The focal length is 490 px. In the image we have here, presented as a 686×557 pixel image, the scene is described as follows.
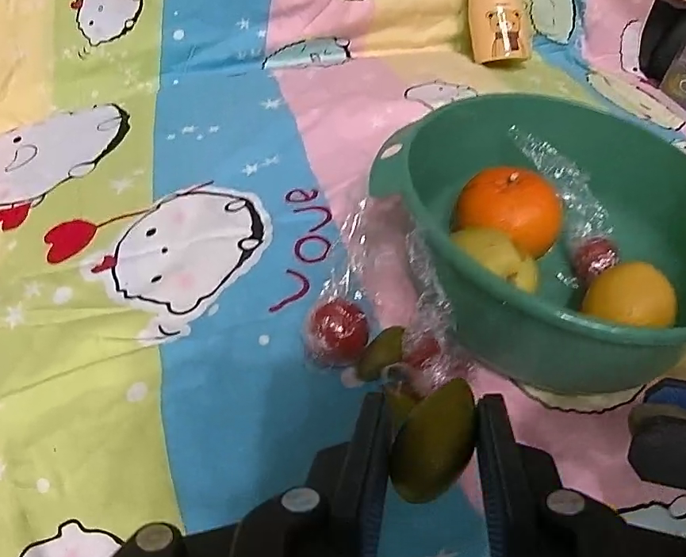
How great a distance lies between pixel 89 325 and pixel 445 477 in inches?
8.73

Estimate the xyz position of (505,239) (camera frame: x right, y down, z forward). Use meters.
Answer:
(0.079, -0.019, 0.227)

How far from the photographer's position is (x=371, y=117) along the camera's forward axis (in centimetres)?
39.5

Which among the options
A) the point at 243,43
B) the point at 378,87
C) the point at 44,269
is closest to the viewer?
the point at 44,269

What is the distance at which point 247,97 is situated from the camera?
17.04 inches

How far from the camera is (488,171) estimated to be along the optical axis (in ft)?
0.913

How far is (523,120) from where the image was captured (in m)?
0.297

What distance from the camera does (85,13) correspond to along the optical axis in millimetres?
409

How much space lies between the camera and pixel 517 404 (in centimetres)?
22.2

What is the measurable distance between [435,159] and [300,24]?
318 mm

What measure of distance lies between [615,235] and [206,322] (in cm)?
27.1

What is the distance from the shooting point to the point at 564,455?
7.79 inches

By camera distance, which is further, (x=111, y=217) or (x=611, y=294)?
(x=111, y=217)

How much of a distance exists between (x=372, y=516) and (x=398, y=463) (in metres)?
0.023

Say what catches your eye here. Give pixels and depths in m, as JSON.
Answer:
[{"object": "green mango", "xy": [433, 438], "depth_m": 0.105}, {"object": "sheet", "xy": [253, 402], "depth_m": 0.223}, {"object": "bedsheet", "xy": [64, 323], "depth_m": 0.247}]

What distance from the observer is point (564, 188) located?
290 millimetres

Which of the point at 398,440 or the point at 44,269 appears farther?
the point at 44,269

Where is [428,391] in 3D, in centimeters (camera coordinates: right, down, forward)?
(3.6, 4.9, 20.4)
